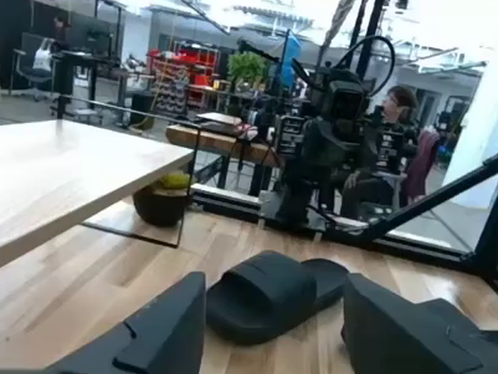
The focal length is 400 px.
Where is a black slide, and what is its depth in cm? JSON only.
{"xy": [272, 290], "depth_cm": 42.5}
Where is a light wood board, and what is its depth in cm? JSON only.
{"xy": [40, 172], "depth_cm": 32.5}
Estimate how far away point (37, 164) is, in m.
0.342
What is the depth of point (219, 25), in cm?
409.3
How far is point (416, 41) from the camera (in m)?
4.081
